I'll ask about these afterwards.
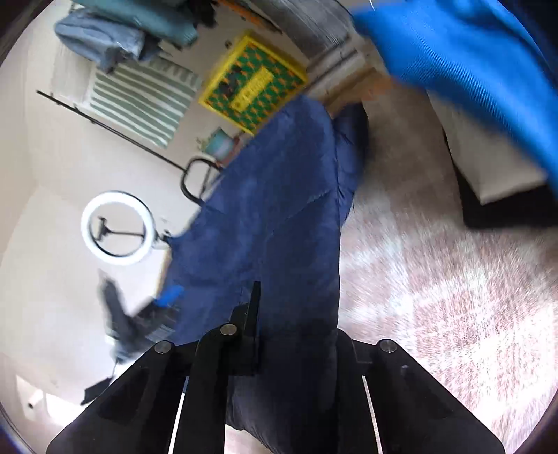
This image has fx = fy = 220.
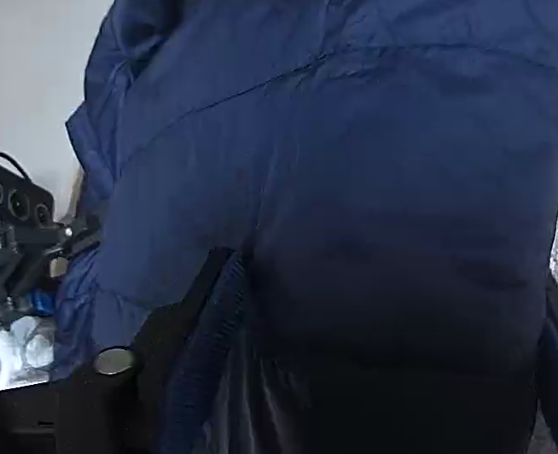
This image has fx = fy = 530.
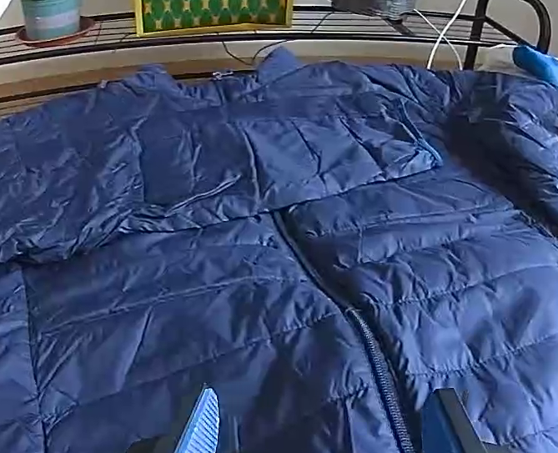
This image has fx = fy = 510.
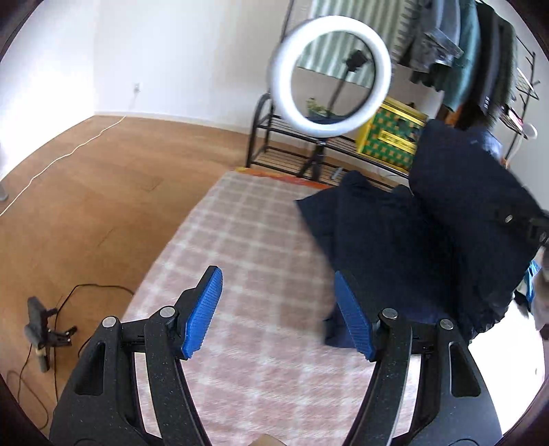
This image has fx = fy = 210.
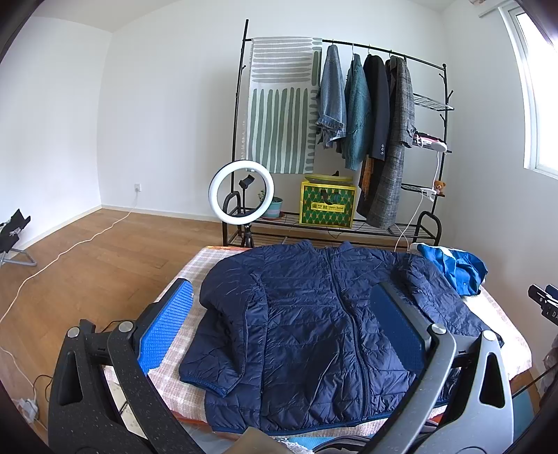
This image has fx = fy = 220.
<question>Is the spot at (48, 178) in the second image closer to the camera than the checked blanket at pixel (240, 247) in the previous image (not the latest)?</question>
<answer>No.</answer>
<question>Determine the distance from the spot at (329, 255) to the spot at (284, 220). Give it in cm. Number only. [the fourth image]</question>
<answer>10.4</answer>
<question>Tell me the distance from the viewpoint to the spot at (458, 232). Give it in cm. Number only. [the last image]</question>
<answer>120.0</answer>
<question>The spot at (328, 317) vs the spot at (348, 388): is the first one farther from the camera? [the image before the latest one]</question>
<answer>Yes.</answer>
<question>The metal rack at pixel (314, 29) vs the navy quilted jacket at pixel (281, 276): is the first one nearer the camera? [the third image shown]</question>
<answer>No.</answer>
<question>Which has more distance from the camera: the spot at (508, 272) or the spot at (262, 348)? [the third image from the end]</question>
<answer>spot at (508, 272)</answer>
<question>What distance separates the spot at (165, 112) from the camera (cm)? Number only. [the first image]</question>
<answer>70.7</answer>
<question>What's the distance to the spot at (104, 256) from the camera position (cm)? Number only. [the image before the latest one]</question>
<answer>52.0</answer>
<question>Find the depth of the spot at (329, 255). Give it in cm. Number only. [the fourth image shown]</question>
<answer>26.2</answer>
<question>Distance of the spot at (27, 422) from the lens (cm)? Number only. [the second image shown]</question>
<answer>7.8</answer>
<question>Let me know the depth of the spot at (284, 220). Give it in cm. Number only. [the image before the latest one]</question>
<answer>33.9</answer>
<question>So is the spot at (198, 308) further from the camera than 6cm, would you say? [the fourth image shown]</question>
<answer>Yes.</answer>
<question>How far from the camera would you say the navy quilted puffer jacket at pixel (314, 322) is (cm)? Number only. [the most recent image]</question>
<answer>45.2</answer>
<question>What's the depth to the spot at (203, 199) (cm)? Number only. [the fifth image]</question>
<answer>173.1</answer>
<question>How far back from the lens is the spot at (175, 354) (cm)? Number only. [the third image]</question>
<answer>29.1</answer>
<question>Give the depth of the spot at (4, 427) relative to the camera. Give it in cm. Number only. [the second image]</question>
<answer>7.6</answer>
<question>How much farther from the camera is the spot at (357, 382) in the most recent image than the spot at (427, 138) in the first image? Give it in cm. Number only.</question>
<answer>15.6</answer>
